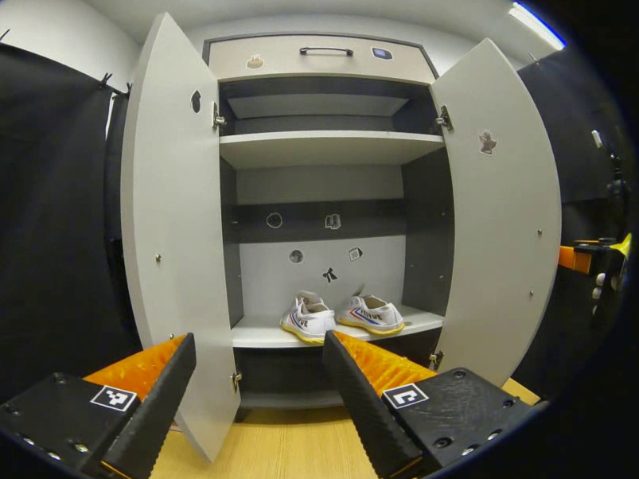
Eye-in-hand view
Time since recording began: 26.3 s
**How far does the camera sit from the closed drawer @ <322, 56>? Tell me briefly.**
39.1 cm or so.

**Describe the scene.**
A pale cabinet stands with both doors open, and a pair of white shoes sits on one of its shelves. Small stickers decorate the cabinet, and dark curtains hang at the sides. Two black and orange gripper fingers reach in from the bottom of the view.

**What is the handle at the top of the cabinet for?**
Pulling the front panel open

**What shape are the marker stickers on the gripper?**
The marker stickers on the gripper are square.

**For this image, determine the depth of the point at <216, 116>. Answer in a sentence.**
It's roughly 38.0 cm from the lens.

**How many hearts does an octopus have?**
An octopus has three hearts.

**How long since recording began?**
26.3 s

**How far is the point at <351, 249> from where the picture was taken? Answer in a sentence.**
That's 72.9 cm.

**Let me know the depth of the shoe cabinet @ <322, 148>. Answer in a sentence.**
It's 50.5 cm away.

